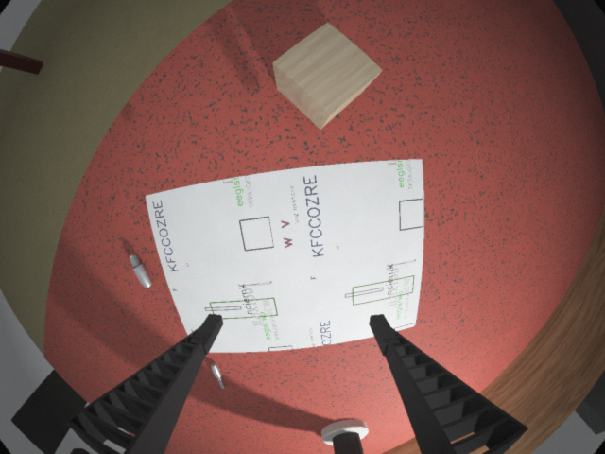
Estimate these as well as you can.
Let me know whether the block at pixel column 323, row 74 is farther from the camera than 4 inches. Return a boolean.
True
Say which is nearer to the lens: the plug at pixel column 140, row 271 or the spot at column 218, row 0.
I'd say the plug at pixel column 140, row 271.
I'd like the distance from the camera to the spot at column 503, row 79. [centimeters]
Looks like 18.6 centimeters.
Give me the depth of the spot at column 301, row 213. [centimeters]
Its depth is about 21.9 centimeters.
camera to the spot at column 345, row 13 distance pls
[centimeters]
Its depth is about 16.9 centimeters.
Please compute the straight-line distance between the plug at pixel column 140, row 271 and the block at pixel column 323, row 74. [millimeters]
approx 266 millimeters
